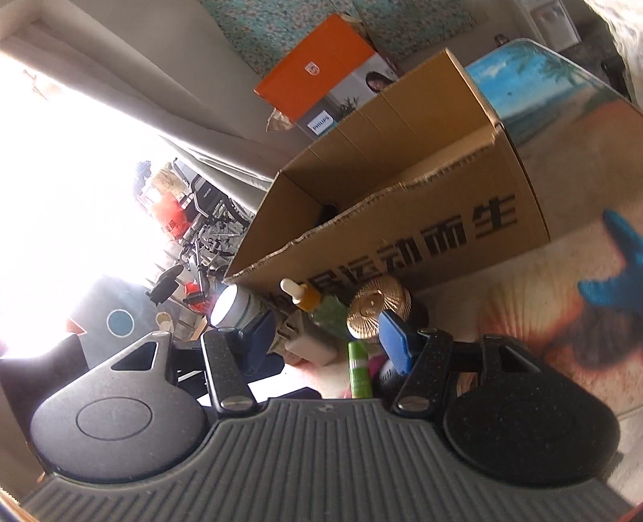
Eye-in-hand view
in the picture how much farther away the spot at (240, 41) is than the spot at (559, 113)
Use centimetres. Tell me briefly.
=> Estimated 130.5 centimetres.
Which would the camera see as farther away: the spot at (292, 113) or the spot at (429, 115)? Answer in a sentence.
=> It's the spot at (292, 113).
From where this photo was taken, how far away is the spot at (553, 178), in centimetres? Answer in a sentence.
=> I'd say 21.4 centimetres.
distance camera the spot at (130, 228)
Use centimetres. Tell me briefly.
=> Close to 210.5 centimetres.
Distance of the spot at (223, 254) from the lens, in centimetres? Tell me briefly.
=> Looks like 201.4 centimetres.
